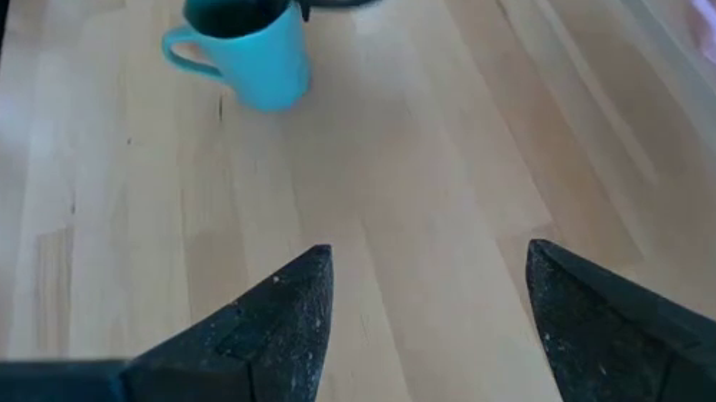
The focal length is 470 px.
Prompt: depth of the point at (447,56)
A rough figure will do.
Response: 43 cm

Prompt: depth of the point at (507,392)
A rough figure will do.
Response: 30 cm

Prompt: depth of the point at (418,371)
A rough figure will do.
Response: 31 cm

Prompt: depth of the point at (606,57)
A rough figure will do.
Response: 40 cm

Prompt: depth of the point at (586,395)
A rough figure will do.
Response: 8 cm

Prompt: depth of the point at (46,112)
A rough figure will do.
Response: 47 cm

